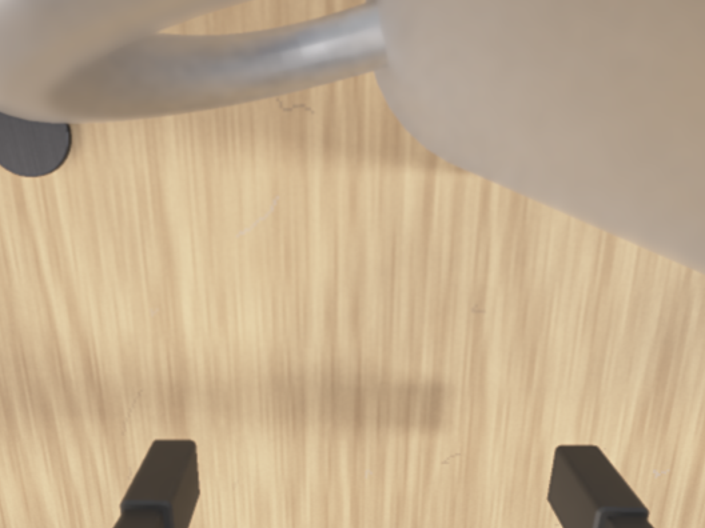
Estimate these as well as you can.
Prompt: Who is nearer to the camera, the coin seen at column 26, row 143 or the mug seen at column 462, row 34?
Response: the mug

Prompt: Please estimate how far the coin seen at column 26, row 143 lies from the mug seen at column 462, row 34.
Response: 107 millimeters

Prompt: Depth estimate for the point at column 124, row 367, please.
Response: 126 millimeters

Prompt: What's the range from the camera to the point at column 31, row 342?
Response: 123 millimeters

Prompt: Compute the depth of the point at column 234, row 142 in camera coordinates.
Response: 112 millimeters

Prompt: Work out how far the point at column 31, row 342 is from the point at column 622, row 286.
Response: 142 millimeters

